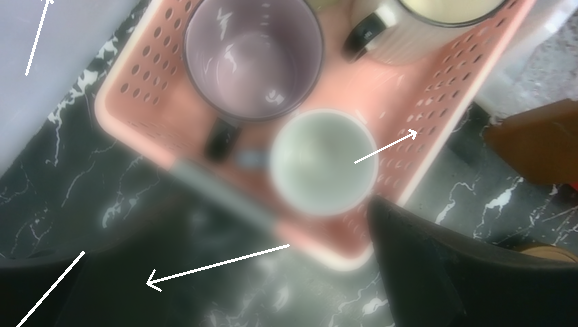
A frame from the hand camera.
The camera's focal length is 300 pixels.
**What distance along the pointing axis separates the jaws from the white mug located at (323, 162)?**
roughly 9.0 cm

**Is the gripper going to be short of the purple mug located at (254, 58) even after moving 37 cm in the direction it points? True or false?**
false

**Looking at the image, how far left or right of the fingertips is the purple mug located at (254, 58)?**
left by 2.4 cm

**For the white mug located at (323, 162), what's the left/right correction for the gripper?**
right by 3.8 cm

